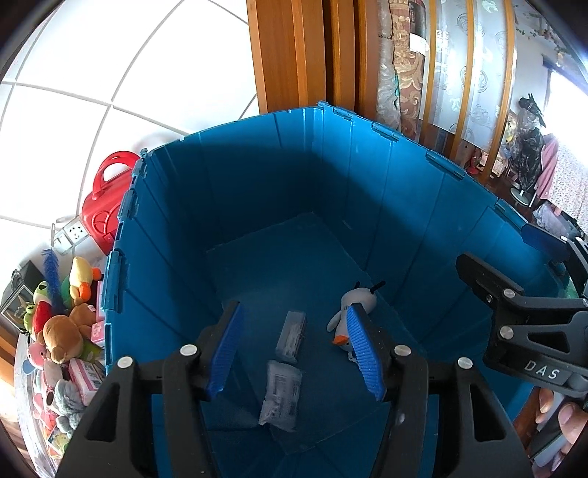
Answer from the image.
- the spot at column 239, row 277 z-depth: 484 millimetres
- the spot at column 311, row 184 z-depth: 553 millimetres
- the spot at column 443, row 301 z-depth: 284 millimetres
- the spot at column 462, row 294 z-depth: 246 millimetres
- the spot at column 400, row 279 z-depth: 369 millimetres
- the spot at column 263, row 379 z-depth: 339 millimetres
